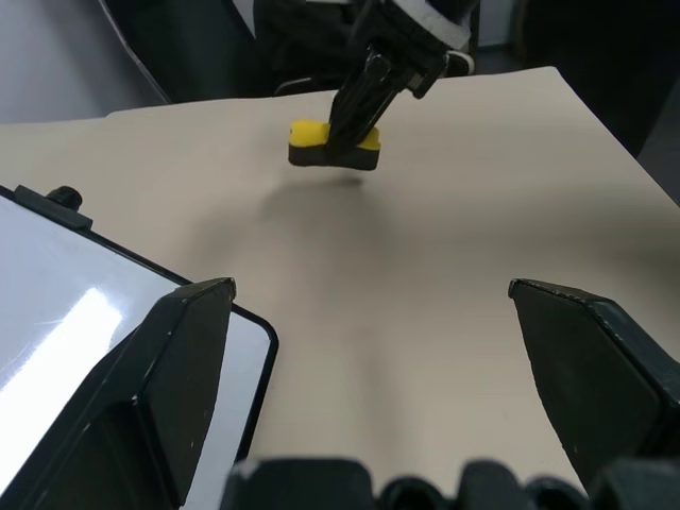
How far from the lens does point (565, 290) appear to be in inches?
3.36

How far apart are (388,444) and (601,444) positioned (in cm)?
12.1

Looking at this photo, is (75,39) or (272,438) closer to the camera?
(272,438)

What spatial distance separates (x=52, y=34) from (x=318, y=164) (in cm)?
85.5

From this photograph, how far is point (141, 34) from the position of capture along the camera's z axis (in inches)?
33.73

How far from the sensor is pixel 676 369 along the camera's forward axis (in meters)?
0.062

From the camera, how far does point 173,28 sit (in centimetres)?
85.8

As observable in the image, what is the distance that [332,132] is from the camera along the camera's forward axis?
0.287 metres

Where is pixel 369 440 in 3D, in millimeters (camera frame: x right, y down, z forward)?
(13, 80, 180)

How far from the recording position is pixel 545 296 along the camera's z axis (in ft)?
0.291

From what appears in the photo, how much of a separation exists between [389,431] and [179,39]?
941mm

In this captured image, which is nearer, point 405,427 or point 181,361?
point 181,361

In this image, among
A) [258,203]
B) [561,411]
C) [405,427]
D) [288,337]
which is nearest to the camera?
[561,411]

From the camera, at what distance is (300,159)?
0.300 metres

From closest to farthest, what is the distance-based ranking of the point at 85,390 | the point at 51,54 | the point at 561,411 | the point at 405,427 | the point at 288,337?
1. the point at 85,390
2. the point at 561,411
3. the point at 405,427
4. the point at 288,337
5. the point at 51,54

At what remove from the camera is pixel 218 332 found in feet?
0.301

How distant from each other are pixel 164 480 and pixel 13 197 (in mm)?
184

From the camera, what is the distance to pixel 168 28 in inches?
33.64

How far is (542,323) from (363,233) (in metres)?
0.213

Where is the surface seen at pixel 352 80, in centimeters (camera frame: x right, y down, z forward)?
(0.8, -11.1, 26.2)

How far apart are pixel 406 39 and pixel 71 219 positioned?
0.636ft

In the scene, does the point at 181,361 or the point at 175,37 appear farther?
the point at 175,37

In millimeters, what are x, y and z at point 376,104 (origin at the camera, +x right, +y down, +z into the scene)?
(23, -95, 261)
